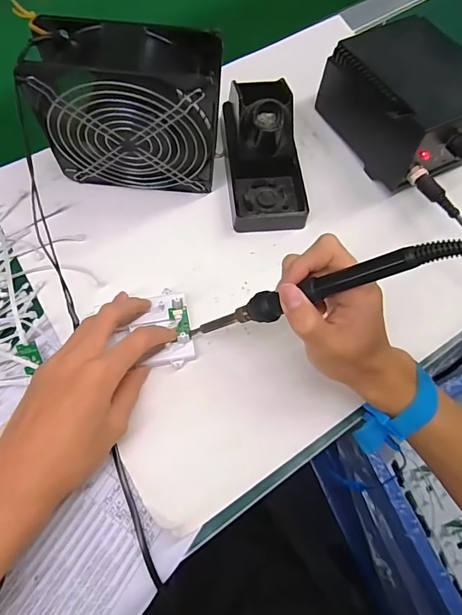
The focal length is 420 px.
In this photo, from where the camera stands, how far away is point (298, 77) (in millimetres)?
487

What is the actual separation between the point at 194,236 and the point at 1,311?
18.9cm

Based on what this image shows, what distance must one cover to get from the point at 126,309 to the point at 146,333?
29 mm

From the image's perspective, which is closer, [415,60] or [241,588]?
[415,60]

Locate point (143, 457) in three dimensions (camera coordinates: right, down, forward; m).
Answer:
(-0.069, 0.115, 0.335)

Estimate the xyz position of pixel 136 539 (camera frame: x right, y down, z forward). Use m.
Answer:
(-0.069, 0.165, 0.316)

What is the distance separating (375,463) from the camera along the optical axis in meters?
0.512

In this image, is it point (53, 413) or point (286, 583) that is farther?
point (286, 583)

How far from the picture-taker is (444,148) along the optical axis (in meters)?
0.404

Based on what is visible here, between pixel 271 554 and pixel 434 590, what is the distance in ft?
0.562

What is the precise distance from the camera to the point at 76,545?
12.35 inches

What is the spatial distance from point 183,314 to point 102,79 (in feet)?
0.645

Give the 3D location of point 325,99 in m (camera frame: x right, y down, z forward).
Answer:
(0.101, -0.227, 0.447)

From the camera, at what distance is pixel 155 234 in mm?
413

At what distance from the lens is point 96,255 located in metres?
0.393

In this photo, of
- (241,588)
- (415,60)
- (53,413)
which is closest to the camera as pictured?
(53,413)

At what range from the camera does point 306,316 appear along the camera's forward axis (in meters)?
0.275

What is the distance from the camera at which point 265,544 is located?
21.47 inches

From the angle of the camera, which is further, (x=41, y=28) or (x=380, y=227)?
(x=380, y=227)

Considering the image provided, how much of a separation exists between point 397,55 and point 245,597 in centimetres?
60.9

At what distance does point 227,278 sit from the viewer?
397 millimetres

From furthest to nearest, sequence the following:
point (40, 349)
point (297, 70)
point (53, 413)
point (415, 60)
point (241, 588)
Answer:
point (241, 588), point (297, 70), point (415, 60), point (40, 349), point (53, 413)

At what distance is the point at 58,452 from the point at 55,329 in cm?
12.6
